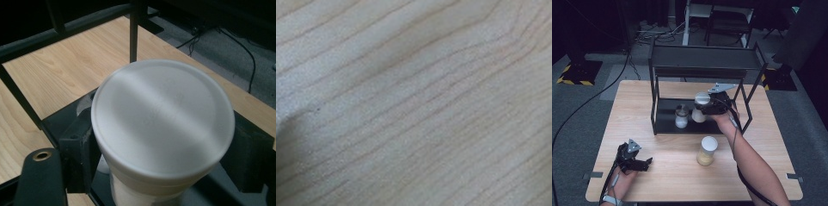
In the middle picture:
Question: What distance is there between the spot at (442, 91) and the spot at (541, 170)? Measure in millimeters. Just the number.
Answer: 38

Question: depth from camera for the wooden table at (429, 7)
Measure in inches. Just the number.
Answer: 5.1

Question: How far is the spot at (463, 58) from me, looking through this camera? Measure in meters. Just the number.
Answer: 0.122

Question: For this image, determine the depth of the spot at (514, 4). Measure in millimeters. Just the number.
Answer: 132

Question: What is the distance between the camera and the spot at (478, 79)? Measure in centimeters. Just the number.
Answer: 12.0

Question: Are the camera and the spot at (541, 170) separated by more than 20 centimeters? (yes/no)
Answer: no

